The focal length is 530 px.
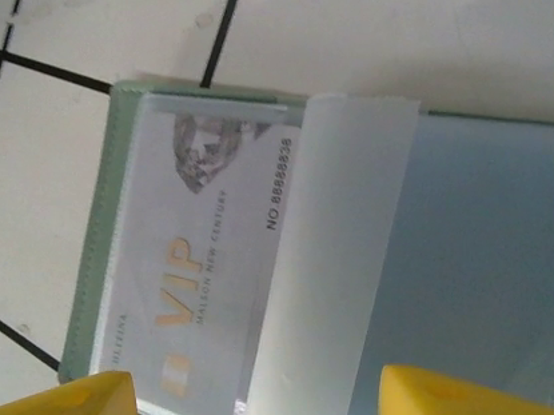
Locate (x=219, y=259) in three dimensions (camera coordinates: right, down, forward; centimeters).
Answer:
(-1.6, 1.5, 14.9)

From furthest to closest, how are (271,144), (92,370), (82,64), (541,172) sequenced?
(82,64) → (92,370) → (271,144) → (541,172)

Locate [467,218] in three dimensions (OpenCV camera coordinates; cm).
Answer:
(4.4, 0.2, 12.6)

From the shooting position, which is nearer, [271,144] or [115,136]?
[271,144]

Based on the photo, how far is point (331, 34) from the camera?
14.9 cm

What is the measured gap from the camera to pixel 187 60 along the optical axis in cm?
16.8

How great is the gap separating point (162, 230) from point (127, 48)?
0.068m

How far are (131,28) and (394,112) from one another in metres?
0.113

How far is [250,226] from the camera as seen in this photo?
0.479ft

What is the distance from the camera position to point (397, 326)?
129mm

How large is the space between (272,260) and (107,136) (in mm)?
71

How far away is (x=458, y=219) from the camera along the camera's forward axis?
127 millimetres

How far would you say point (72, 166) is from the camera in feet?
0.612

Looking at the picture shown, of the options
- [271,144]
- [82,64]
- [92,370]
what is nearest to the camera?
[271,144]

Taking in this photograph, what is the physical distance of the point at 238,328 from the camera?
14.6cm

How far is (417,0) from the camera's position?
0.459ft

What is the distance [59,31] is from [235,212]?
0.353 ft

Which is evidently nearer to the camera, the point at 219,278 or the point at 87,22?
the point at 219,278

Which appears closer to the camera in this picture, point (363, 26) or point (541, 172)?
point (541, 172)

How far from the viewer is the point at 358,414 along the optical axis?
5.05 inches

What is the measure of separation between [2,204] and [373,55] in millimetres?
151

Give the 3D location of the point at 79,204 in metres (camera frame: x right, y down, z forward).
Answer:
(-0.070, -0.001, 0.184)
